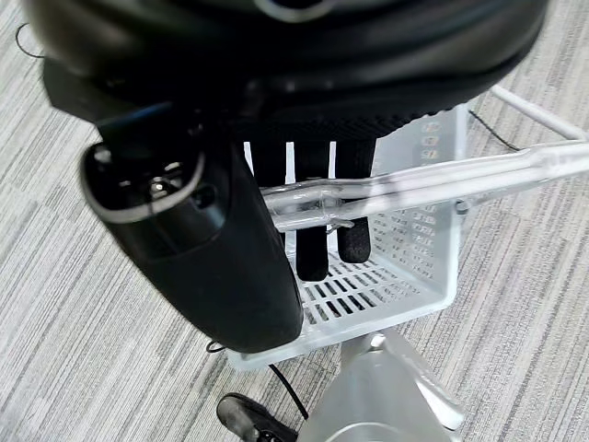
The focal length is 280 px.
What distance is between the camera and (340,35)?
50mm

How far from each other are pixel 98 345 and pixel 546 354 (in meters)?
1.007

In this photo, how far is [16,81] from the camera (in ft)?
2.824

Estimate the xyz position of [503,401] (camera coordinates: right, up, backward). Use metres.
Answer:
(0.438, -0.355, -0.568)

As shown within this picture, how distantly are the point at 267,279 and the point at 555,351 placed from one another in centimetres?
79.0

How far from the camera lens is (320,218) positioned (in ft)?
0.329

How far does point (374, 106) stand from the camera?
64mm

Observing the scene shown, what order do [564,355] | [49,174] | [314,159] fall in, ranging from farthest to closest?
[49,174] → [564,355] → [314,159]

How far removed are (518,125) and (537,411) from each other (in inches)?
24.53

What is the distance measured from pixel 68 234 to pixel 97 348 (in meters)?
0.305

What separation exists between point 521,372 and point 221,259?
77.1 cm

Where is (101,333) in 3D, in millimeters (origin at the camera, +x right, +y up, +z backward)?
(-463, -251, -671)

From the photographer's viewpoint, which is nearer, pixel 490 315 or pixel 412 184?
pixel 412 184

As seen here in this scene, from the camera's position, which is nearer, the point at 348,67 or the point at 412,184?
the point at 348,67

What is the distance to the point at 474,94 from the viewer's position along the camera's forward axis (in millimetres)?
67

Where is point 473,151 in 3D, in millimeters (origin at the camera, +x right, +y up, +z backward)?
(421, 183, -644)

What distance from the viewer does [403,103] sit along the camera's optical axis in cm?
6.4

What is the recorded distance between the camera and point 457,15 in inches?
2.01

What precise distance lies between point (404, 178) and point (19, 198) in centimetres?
104.3

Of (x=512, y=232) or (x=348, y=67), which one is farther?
(x=512, y=232)

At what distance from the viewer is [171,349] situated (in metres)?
0.647

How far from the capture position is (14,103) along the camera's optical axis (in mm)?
842

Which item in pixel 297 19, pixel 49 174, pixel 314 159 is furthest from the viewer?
pixel 49 174
